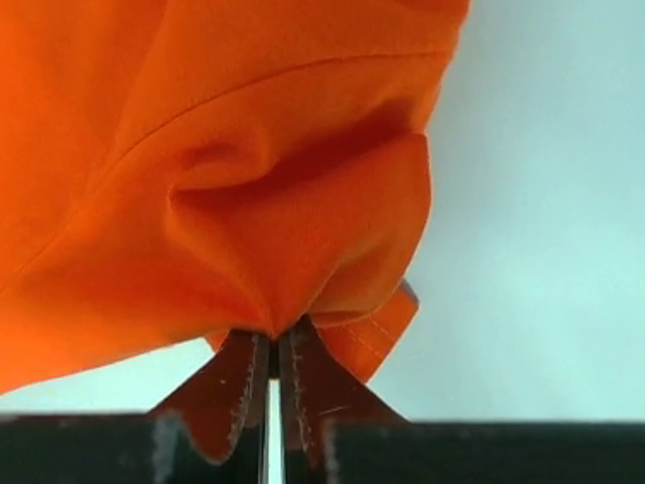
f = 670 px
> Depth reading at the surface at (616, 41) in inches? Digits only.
5.8
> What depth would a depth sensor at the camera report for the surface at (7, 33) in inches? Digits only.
6.3
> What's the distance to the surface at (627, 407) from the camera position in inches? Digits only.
8.3
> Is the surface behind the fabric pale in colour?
Yes, it is pale.
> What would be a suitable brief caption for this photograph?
Gripper pinching an orange garment
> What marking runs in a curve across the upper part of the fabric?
A stitched seam line
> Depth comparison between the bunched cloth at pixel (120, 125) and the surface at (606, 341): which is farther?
surface at (606, 341)
